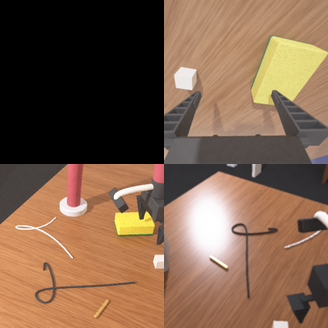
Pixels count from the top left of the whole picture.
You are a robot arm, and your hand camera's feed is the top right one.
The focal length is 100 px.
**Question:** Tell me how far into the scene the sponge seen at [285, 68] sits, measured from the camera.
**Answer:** 146 millimetres.

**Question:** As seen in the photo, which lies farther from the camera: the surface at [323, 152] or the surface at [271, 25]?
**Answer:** The surface at [323, 152].

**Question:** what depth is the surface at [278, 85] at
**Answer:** 163 millimetres.

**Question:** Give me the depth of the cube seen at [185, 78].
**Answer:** 152 millimetres.

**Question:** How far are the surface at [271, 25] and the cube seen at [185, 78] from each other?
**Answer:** 150 millimetres.

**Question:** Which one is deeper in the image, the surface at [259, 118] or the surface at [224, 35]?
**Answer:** The surface at [259, 118].

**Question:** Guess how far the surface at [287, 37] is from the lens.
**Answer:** 160 millimetres.

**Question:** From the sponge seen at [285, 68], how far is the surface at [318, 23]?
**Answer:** 81 millimetres.

